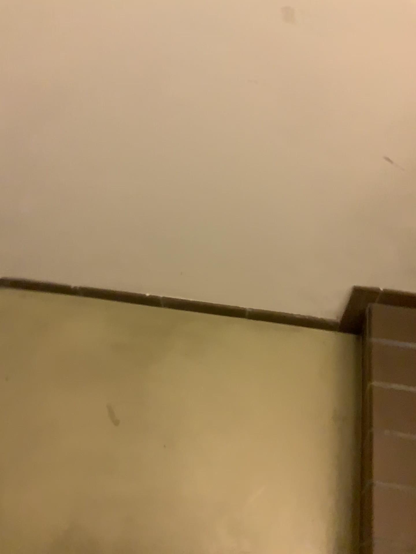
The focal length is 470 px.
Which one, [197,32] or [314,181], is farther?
[314,181]

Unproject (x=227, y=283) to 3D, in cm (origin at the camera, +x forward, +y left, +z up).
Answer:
(123, -5, -3)

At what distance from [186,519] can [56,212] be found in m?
0.78

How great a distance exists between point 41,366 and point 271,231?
2.51ft

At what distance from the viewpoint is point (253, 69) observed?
2.25 feet

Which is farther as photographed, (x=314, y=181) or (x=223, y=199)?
(x=223, y=199)

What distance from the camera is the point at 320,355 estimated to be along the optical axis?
4.24 feet

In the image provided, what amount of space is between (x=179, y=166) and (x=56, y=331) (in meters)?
0.73

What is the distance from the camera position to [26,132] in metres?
0.88

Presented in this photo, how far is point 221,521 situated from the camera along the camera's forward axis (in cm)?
108

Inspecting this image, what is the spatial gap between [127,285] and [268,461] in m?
0.60

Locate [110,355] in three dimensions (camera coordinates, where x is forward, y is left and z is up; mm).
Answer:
(1323, 274, -238)

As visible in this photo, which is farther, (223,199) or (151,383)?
(151,383)

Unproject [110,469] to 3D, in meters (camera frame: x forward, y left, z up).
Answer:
(1.16, 0.24, -0.49)

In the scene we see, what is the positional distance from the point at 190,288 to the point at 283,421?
43cm

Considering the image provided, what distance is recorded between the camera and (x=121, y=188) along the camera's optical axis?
0.97 metres

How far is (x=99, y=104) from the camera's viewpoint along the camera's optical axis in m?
0.79

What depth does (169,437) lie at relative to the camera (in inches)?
46.9

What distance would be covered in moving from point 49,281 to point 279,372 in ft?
2.37

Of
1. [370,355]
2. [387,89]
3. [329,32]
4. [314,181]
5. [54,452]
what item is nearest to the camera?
[329,32]

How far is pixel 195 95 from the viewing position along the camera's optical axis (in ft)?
2.43

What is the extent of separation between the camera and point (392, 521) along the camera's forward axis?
92 centimetres

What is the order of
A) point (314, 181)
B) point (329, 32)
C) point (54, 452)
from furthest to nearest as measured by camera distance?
point (54, 452)
point (314, 181)
point (329, 32)
